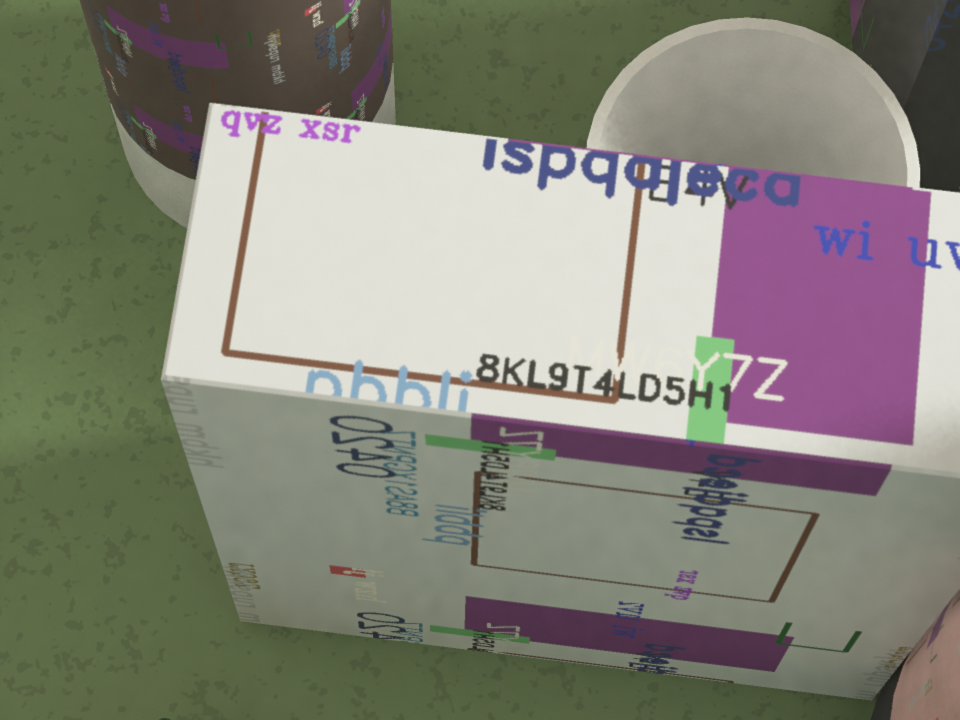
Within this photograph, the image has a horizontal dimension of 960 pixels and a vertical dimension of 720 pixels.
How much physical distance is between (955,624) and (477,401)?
0.13m

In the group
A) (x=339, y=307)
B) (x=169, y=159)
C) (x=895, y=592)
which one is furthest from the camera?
(x=169, y=159)

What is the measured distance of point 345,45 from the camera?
605mm

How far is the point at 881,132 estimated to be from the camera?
62.7 centimetres

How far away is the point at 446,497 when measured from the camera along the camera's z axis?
525 millimetres

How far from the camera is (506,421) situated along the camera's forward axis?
0.47m

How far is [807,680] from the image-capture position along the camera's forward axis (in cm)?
64.1

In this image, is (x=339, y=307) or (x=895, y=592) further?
(x=895, y=592)

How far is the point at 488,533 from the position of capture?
21.55 inches

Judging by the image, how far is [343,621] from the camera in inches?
25.35

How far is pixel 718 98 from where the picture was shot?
652mm

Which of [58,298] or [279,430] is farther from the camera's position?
[58,298]

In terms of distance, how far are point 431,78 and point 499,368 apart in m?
0.25

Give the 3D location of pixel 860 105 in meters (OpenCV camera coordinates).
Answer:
(0.094, -0.063, 0.630)

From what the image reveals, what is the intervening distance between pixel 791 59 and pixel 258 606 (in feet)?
0.62

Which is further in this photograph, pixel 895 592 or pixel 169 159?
pixel 169 159

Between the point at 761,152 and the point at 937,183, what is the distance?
0.05m

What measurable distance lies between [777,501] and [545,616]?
0.13 m

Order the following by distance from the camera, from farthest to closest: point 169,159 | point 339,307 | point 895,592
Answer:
point 169,159
point 895,592
point 339,307

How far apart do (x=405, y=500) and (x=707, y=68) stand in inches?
6.51

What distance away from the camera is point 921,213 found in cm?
48.6

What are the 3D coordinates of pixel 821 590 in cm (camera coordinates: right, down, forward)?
(7.5, 5.0, 55.7)

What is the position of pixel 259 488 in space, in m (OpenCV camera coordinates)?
(-0.046, 0.027, 0.536)
